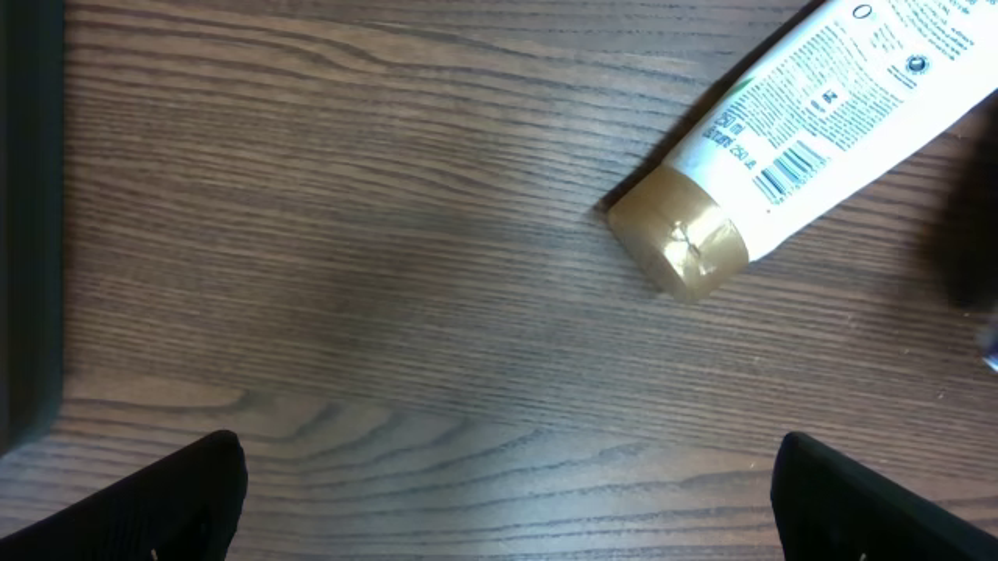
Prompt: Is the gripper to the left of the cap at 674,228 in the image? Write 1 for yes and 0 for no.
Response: 1

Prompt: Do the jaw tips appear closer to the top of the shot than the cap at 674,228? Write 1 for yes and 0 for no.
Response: 0.

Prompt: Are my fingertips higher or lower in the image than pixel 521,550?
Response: Higher.

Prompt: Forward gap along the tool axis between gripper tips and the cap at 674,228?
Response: Around 0.088 metres.

